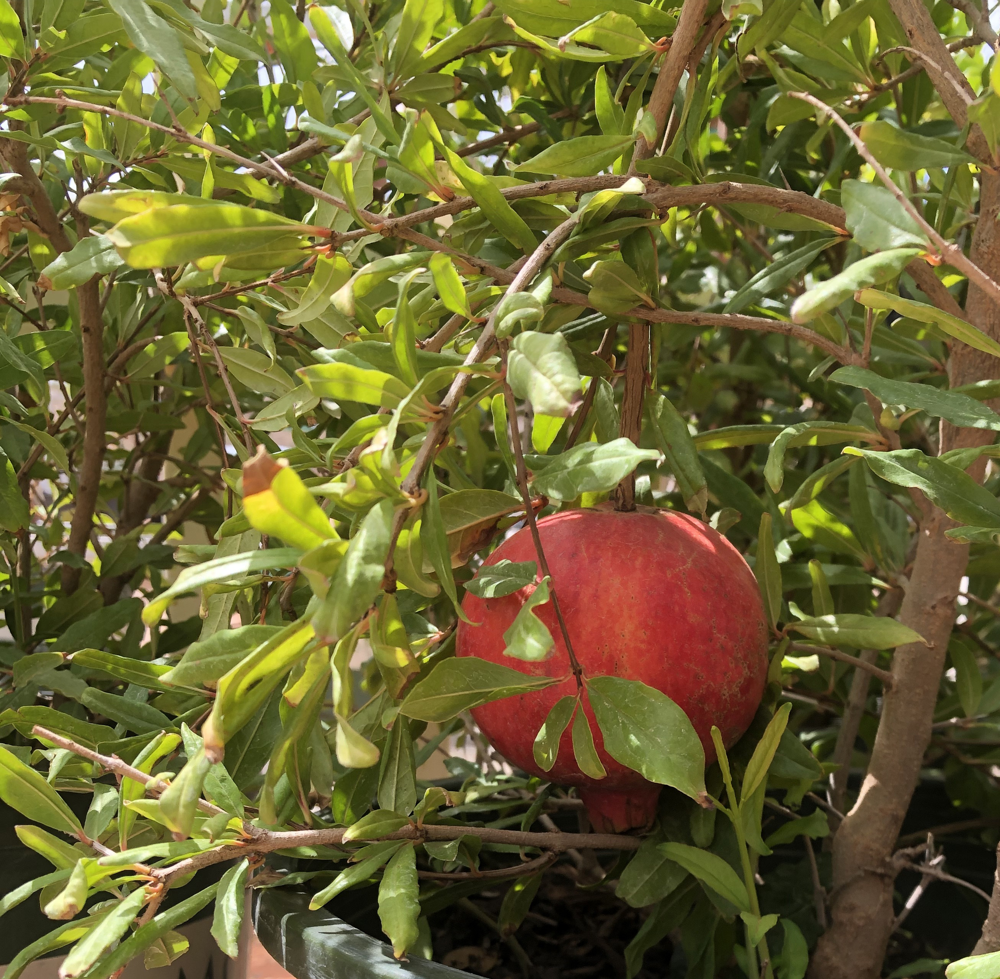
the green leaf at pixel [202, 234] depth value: 14.1 in
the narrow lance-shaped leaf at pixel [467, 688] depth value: 15.5 in
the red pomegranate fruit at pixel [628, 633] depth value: 17.0 in
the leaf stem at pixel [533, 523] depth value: 15.2 in
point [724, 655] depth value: 17.4 in
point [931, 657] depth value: 20.0 in
